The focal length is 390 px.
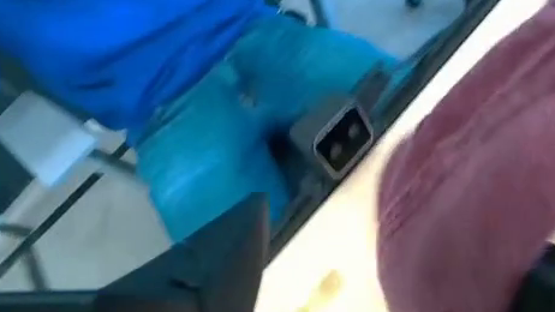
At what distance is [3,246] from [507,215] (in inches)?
89.00

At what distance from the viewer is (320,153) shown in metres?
0.25

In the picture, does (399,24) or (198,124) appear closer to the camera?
(198,124)

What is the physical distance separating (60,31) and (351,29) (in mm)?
1196

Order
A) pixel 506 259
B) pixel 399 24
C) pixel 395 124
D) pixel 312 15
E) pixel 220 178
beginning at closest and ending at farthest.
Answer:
1. pixel 506 259
2. pixel 395 124
3. pixel 220 178
4. pixel 312 15
5. pixel 399 24

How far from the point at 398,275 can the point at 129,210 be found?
165.8cm

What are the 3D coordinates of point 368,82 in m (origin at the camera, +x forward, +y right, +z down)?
(0.269, 0.064, -0.052)

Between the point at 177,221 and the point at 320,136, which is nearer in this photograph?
the point at 320,136

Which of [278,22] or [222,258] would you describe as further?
[278,22]

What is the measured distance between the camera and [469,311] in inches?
2.95

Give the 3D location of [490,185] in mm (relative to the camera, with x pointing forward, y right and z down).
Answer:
(73, 42, 6)

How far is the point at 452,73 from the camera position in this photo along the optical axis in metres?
0.29

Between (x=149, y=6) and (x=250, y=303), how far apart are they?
2.016ft

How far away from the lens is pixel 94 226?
5.468 ft

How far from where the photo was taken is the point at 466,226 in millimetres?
76

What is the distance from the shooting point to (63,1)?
22.47 inches

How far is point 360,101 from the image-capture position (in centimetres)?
26.2

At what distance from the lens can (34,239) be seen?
5.951ft

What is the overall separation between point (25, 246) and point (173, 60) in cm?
160.3

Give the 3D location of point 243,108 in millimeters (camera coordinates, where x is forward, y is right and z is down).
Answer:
(632, -53, -77)

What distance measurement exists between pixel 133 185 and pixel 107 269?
824 millimetres

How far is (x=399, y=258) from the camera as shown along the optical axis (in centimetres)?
8.9

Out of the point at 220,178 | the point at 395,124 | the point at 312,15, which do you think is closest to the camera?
the point at 395,124
